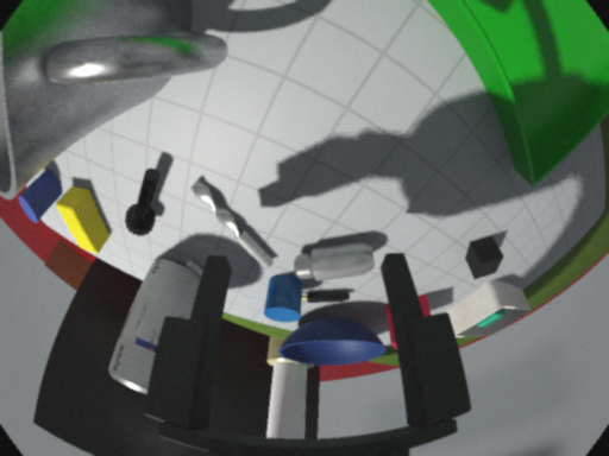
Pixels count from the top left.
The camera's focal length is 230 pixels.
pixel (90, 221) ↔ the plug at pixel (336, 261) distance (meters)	0.212
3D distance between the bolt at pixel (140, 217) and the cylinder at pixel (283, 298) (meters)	0.122
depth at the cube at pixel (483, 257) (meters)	0.134
